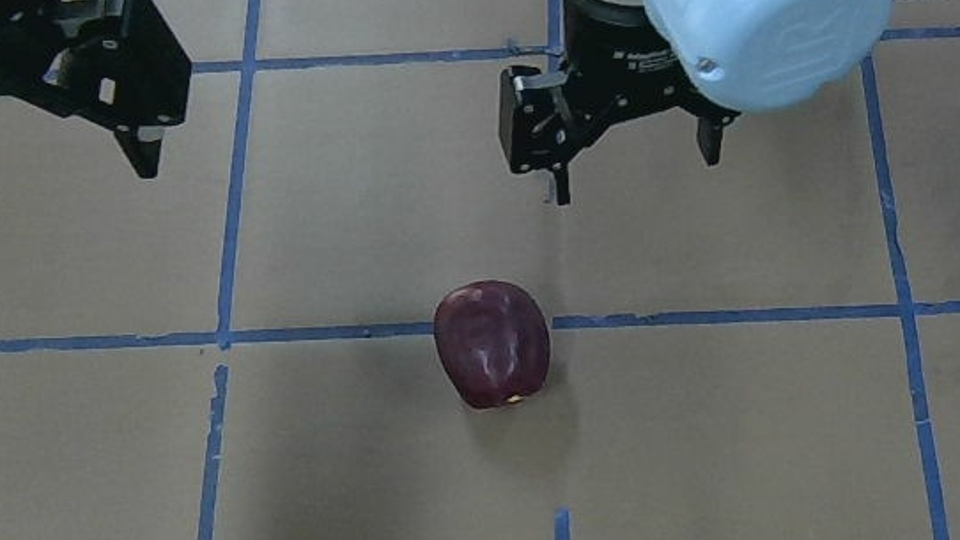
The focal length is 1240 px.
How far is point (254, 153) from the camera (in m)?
0.957
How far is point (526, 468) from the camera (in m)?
0.839
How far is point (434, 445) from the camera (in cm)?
85.1
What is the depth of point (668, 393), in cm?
85.9
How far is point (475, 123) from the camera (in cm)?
95.5
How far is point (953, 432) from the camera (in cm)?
83.4
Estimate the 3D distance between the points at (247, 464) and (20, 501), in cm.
15.8
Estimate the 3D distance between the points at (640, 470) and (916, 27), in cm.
43.0
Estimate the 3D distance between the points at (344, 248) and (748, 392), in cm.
31.2
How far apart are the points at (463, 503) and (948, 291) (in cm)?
37.2
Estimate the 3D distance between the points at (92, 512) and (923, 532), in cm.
55.5
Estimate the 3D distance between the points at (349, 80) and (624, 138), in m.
0.225
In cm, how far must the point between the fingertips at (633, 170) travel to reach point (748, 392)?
20.4
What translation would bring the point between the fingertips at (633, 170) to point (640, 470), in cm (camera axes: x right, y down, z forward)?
1.3, 18.8, 10.1
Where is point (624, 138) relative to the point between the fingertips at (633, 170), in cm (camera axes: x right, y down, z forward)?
1.0, -5.3, 20.9
